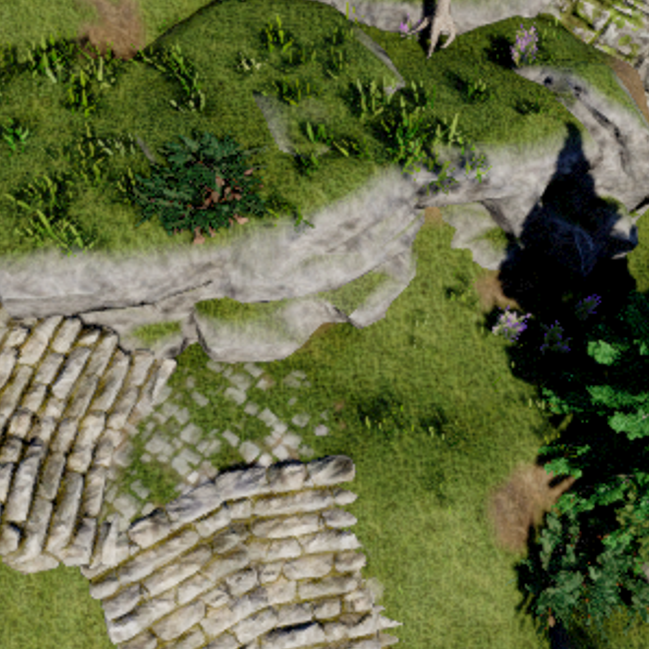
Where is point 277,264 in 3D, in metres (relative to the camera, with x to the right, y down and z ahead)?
(-0.75, -1.02, 11.41)

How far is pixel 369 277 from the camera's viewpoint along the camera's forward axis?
1247 centimetres

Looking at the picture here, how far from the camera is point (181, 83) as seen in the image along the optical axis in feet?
42.9

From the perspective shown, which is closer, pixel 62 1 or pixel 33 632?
pixel 33 632

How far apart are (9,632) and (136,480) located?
106 inches

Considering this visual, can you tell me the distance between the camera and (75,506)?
35.4 ft

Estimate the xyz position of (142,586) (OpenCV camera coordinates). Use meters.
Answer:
(-2.71, 3.89, 10.76)

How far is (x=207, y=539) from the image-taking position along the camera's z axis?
11093 millimetres

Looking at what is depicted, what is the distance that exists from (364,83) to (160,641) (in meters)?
9.86

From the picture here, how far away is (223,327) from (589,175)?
289 inches

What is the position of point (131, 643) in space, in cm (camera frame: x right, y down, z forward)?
(-282, 466, 1064)

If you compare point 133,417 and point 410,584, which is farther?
point 133,417

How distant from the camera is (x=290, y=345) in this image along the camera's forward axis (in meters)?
12.6

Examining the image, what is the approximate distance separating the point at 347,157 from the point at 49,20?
21.8ft

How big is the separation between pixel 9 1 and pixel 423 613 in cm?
1310

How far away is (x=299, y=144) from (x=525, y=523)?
7.48 m

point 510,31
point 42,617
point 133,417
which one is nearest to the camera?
point 42,617

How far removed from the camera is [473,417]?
40.1ft

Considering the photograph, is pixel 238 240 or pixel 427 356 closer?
pixel 238 240

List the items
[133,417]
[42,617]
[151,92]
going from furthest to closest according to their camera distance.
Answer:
[151,92] > [133,417] > [42,617]

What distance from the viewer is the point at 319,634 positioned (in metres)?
11.0

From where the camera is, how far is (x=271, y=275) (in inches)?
451

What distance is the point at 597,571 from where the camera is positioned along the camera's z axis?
11.2 metres
